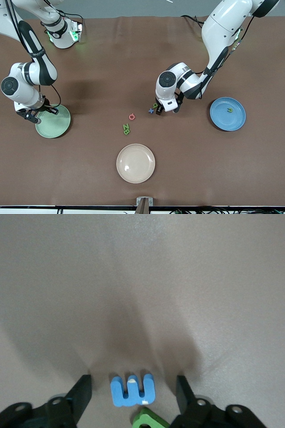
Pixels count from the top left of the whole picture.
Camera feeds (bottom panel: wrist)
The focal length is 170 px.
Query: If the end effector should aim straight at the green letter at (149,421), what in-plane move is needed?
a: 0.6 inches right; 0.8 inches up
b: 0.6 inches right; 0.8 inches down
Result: b: 0.6 inches right; 0.8 inches down
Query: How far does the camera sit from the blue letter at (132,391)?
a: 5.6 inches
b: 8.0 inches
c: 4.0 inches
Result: a: 5.6 inches
